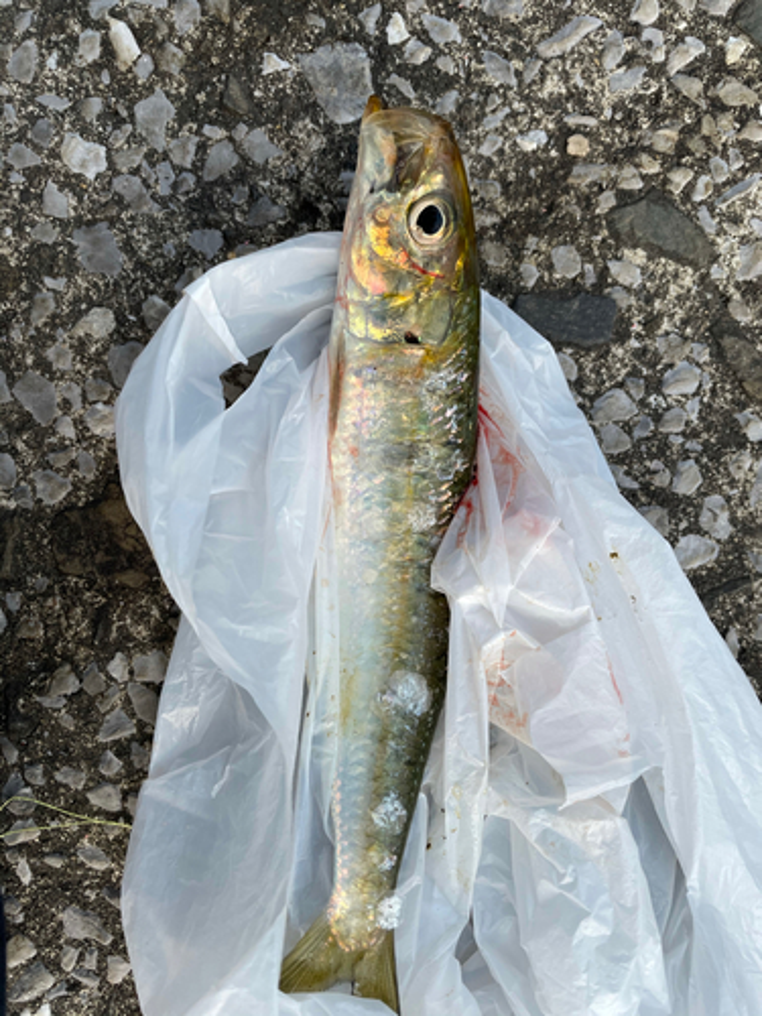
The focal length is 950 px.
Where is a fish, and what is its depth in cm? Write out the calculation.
Location: (395, 519)
Opposite edges: (362, 990), (419, 112)
Span in the image = sqrt((419 - 362)^2 + (990 - 112)^2) = 880 px
True span: about 19.3 cm
Distance = focal length * true span / span in the image = 950 * 19.3 / 880 = 20.8 cm
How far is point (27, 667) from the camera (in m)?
0.235
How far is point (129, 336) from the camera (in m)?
0.231
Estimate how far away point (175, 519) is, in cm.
20.8
